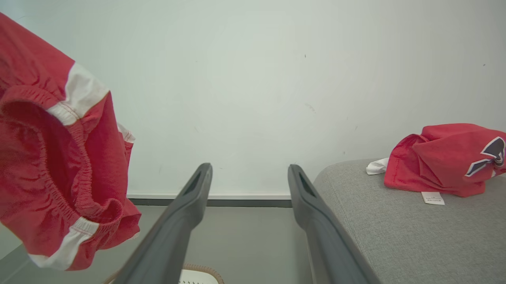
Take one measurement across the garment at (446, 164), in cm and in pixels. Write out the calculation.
Real size ≈ 11.5 cm
Endpoints: (443, 193), (451, 124)
Apparent size = sqrt((451 - 443)^2 + (193 - 124)^2) = 69 px
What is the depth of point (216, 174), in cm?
83.0
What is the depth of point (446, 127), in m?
0.31
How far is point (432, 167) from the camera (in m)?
0.30
